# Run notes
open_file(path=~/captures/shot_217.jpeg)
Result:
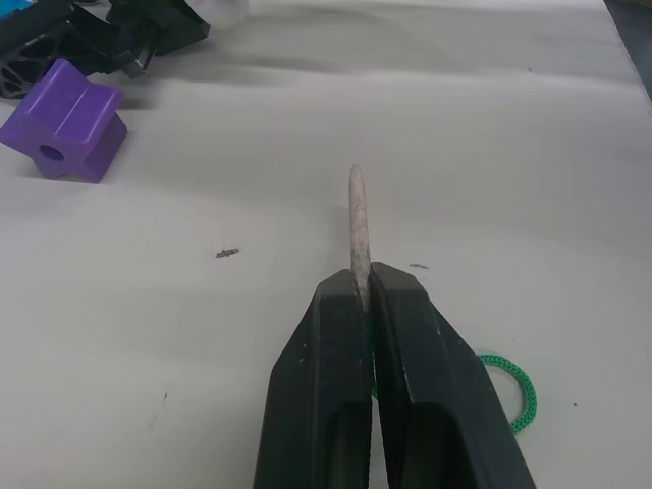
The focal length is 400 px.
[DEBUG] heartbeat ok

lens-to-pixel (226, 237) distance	5.0 inches
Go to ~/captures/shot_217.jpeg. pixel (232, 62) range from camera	7.3 inches
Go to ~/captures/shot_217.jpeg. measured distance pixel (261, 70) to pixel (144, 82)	2.1 inches
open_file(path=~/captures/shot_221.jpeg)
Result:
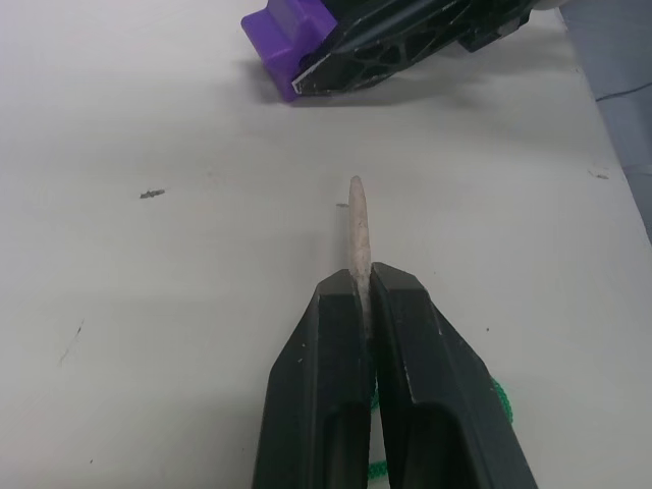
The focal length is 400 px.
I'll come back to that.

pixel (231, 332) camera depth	4.1 inches
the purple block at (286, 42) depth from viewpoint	5.3 inches
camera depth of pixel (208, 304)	4.2 inches
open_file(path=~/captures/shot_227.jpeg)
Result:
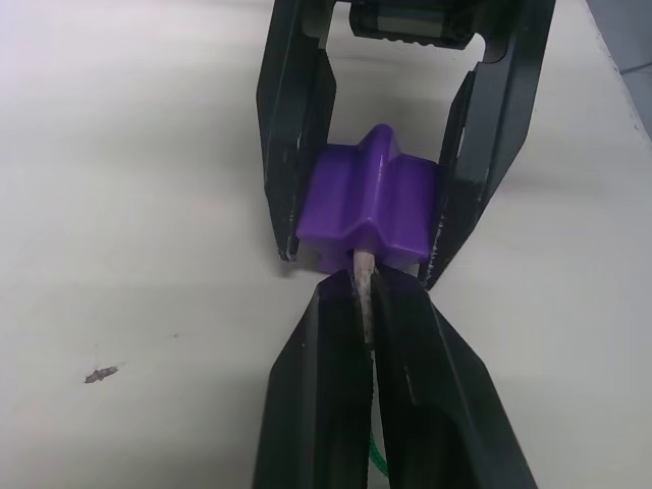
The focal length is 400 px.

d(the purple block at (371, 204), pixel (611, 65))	5.5 inches
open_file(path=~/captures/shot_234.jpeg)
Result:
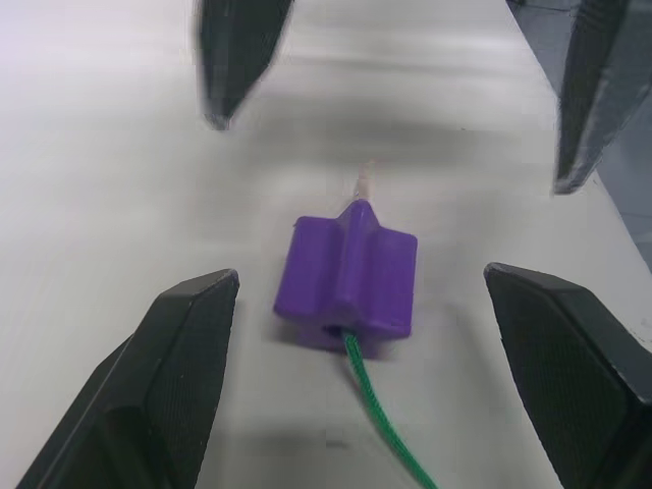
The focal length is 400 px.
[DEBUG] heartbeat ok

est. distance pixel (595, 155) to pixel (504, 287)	1.3 inches
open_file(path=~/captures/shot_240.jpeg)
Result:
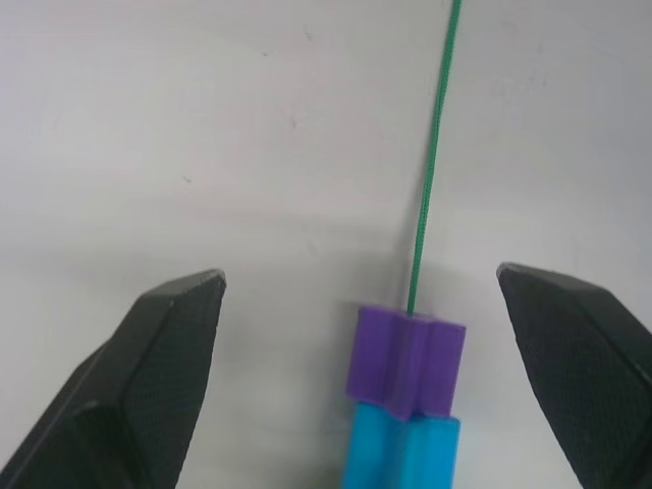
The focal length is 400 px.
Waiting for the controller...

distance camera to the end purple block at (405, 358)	4.4 inches
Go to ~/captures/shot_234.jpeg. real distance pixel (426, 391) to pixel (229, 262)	2.4 inches
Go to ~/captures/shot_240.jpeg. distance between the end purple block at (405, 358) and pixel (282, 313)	1.8 inches
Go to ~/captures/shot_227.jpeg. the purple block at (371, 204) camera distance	3.4 inches
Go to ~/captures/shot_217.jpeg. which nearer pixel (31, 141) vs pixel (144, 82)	Pixel (31, 141)
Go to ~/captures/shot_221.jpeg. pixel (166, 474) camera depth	3.4 inches
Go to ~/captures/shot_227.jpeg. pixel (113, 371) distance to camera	3.7 inches
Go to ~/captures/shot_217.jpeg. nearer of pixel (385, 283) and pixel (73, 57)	Pixel (385, 283)
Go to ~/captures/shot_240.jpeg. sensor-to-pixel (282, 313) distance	5.3 inches
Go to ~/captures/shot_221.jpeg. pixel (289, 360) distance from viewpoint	2.6 inches
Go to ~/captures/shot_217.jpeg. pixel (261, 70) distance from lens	7.2 inches
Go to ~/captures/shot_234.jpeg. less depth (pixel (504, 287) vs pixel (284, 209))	Pixel (504, 287)
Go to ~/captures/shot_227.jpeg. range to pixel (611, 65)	6.2 inches
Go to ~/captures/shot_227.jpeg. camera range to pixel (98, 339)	3.9 inches
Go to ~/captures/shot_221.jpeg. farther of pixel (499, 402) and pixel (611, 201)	Pixel (611, 201)
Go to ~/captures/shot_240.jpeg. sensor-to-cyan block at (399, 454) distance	4.3 inches
